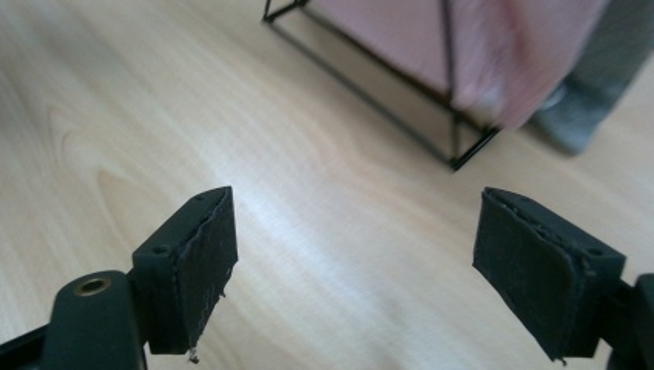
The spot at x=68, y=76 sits 24 centimetres from the camera.
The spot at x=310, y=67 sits 25 centimetres from the camera.
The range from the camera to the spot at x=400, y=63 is 19 centimetres.
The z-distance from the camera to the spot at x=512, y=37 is 15 centimetres.
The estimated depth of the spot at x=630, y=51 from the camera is 18 centimetres.
